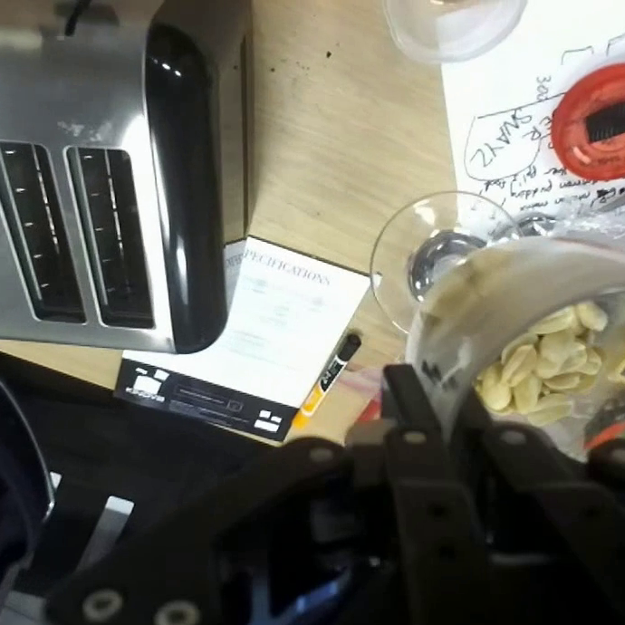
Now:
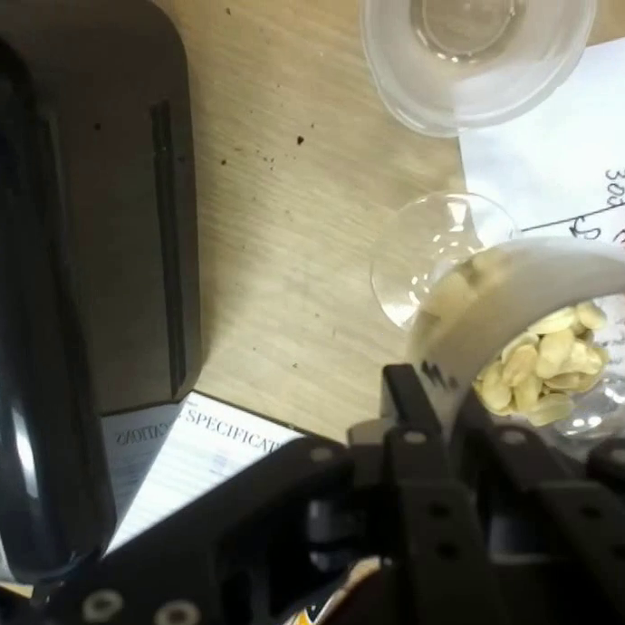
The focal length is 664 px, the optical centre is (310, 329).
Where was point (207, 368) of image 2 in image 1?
[255, 217]
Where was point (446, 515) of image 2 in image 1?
on the gripper
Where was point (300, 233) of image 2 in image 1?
[325, 120]
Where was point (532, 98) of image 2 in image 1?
[489, 43]
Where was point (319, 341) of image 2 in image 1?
[336, 196]
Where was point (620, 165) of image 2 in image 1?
[546, 73]
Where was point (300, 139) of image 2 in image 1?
[328, 54]
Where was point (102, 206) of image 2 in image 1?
[226, 123]
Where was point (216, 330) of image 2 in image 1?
[262, 189]
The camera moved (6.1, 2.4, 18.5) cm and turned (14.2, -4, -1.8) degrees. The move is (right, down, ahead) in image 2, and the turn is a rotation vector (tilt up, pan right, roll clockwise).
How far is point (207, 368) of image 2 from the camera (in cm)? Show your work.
Same point in image 1: (255, 217)
Lens distortion: small
Corrected for the turn = (255, 217) rotated by (-14.2, 4, 1.8) degrees = (303, 382)
Shift in x = 303 - 207 = 96 px
Pixels from centre = 303 - 310 = -7 px
Depth = (focal length * move right - pixels from centre * move ahead) / shift = (664 * 6.1 - (-7) * 18.5) / 96 = (4050.4 - (-129.5)) / 96 = 4179.9 / 96 = 43.5 cm
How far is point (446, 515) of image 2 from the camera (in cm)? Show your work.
Same point in image 1: it moves with the camera, so can't triangulate
Depth by eye ≈ 9.6 cm
